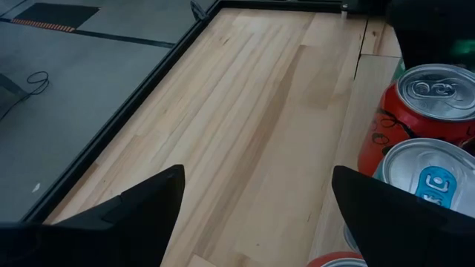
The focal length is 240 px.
1. Would turning the camera to the left make the red can at (426, 108) drift toward the edge of the frame?
A: no
B: yes
B
2. Pushing a blind up over this picture from the bottom, which disappears first: the silver-topped can at (426, 167) or the red can at (426, 108)?
A: the silver-topped can
B: the red can
A
3. With col = 1 - int(2 * x / width), which index would the silver-topped can at (426, 167) get, column 1 or column 0?
A: column 0
B: column 1
A
4. With the picture turned half a revolution, where would the silver-topped can at (426, 167) lie relative to the gripper, right or left?
A: right
B: left
B
